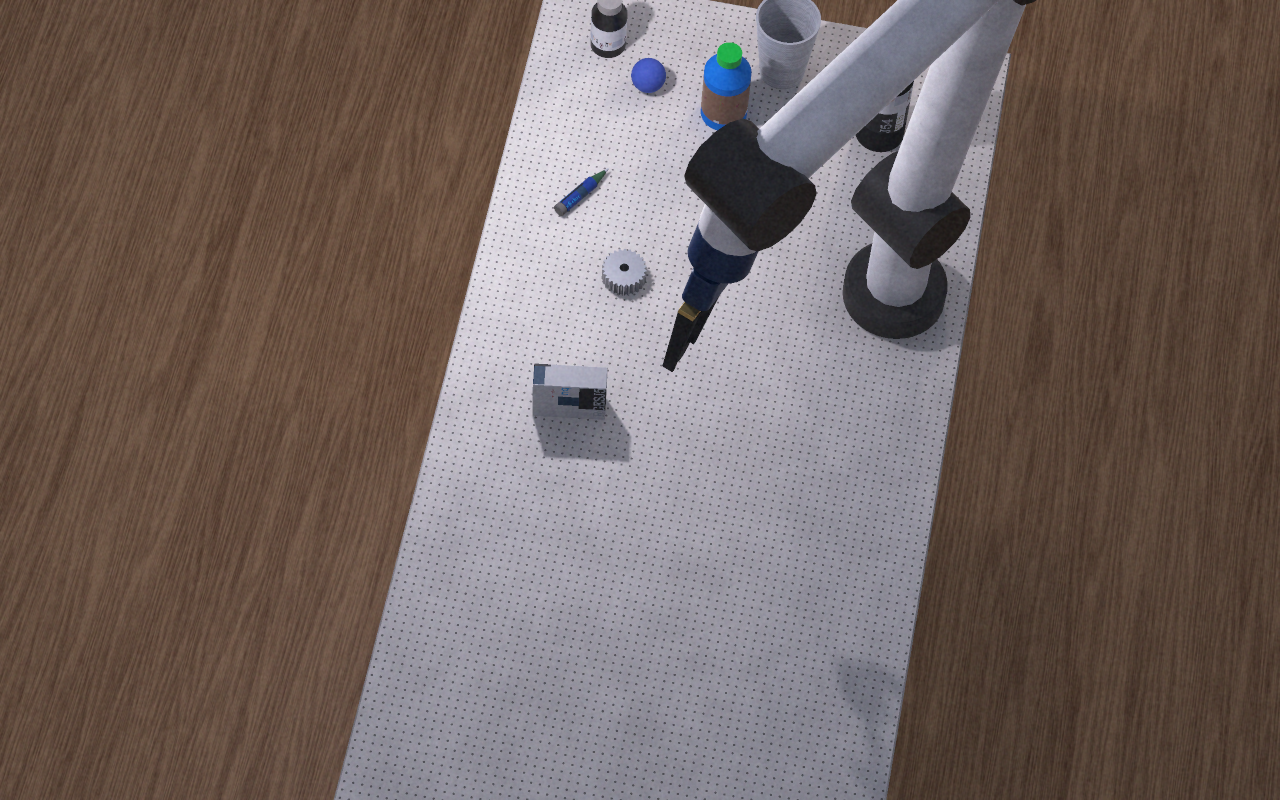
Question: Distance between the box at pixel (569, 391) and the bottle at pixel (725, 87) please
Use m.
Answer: ~0.45 m

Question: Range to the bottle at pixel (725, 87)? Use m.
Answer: ~3.80 m

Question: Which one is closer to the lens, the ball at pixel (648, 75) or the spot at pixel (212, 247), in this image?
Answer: the ball at pixel (648, 75)

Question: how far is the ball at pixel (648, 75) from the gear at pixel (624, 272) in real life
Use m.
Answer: ~0.27 m

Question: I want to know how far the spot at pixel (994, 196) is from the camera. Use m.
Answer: ~4.59 m

